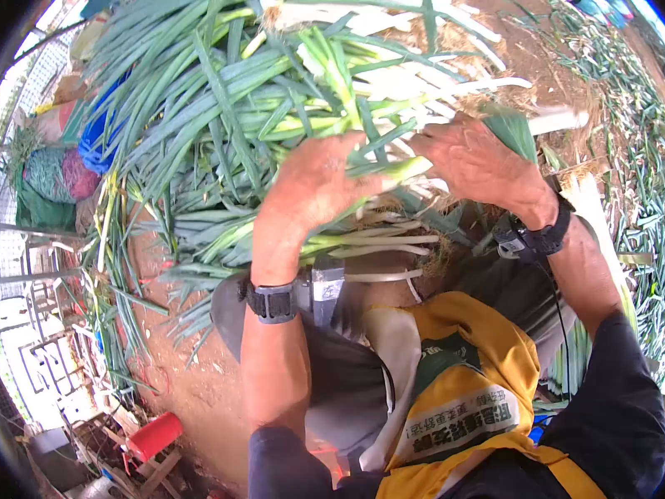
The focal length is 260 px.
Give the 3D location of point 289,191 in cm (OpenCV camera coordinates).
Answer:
(-3.5, -4.7, 20.4)

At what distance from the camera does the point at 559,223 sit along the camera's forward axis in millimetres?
184

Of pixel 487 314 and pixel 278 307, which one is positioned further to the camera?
pixel 487 314

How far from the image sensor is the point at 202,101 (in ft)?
1.380

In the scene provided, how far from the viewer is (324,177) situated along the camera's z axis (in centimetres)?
20.8

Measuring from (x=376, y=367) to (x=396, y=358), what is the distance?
1.57 inches

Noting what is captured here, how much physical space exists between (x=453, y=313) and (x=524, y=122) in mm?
352

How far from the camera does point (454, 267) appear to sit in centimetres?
64.9

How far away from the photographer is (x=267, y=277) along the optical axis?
20.7 cm

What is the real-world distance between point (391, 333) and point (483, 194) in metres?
0.260

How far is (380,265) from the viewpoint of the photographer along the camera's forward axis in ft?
2.379

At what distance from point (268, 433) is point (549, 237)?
0.356m

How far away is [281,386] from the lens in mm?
226

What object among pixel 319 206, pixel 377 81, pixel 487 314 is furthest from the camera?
pixel 377 81

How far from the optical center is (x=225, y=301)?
0.271 metres

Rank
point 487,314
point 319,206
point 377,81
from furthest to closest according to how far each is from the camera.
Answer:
point 377,81
point 487,314
point 319,206

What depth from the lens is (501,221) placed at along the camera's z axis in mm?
254

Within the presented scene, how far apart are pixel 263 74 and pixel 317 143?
32.5cm

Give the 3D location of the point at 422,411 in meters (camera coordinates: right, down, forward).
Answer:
(0.119, 0.219, 0.281)

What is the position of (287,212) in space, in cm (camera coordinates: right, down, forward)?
(-3.5, -2.9, 19.6)

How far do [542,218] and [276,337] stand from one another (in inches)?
11.16

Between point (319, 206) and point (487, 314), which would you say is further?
point (487, 314)
